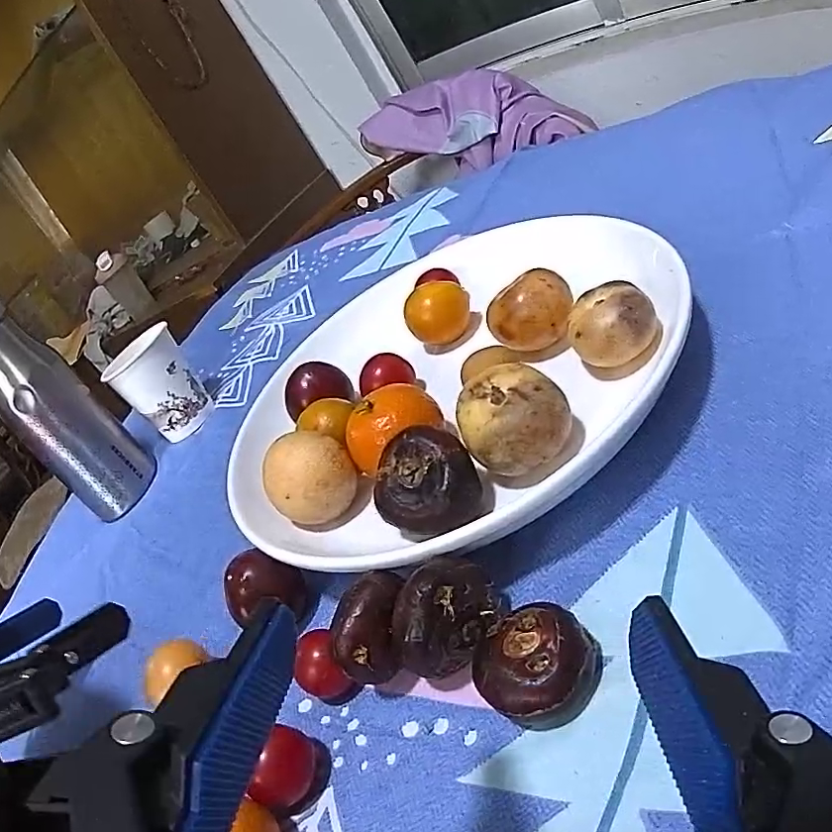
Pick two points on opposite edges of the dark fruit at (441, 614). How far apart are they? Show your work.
Real span ~ 4.2 cm
Opposite edges: (406, 669), (475, 564)
Span in pixels = sqrt((475 - 406)**2 + (669 - 564)**2) = 126 px
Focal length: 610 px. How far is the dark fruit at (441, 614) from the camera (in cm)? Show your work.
Distance from the camera = focal length * real span / span in pixels = 610 * 4.2 / 126 = 20.3 cm
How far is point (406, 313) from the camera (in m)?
0.349
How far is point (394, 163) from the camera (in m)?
1.145
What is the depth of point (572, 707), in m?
0.183
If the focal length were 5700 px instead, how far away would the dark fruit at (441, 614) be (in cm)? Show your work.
Distance from the camera = focal length * real span / span in pixels = 5700 * 4.2 / 126 = 190.0 cm
